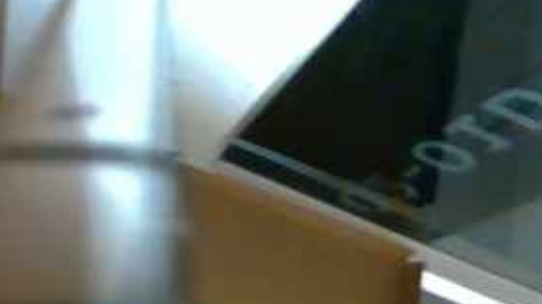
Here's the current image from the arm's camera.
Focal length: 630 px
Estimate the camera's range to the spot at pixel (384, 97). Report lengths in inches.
34.6
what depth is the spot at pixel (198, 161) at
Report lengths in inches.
42.1
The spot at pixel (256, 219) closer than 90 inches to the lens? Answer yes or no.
yes
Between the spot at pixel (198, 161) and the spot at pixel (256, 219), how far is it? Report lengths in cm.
14.1
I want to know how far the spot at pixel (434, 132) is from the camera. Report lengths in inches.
36.6
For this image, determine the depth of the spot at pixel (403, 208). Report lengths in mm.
1130
